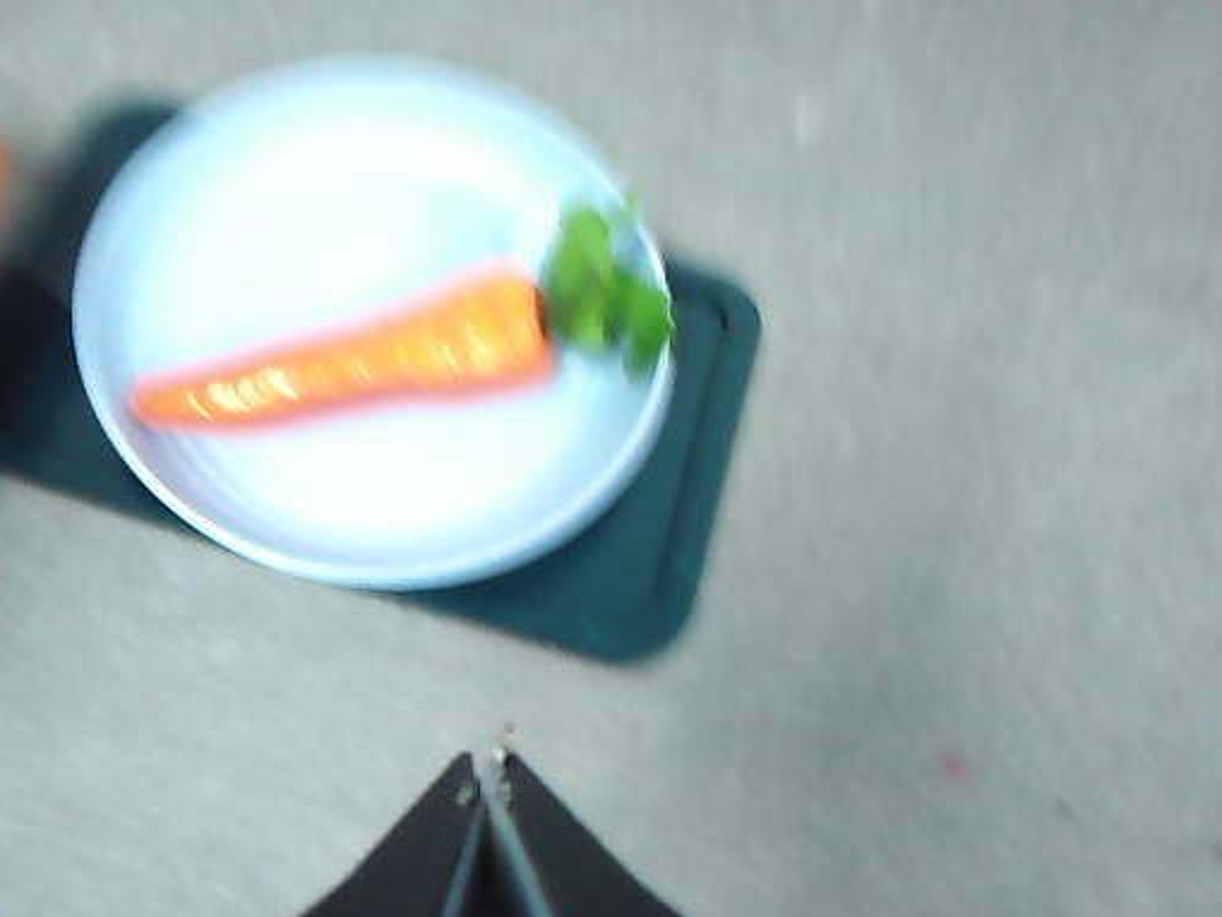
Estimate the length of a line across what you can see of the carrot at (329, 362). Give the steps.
Real span: about 13.5 cm
Endpoints: (134, 406), (542, 316)
Apparent span = sqrt((542 - 134)^2 + (406 - 316)^2) = 418 px
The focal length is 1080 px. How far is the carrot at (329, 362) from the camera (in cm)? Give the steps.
Distance = focal length * real span / apparent span = 1080 * 13.5 / 418 = 34.9 cm
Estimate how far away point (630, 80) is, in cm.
45.2
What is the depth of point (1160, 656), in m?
0.371
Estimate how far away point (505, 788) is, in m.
0.118
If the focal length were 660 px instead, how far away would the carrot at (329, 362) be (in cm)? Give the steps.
Distance = focal length * real span / apparent span = 660 * 13.5 / 418 = 21.3 cm
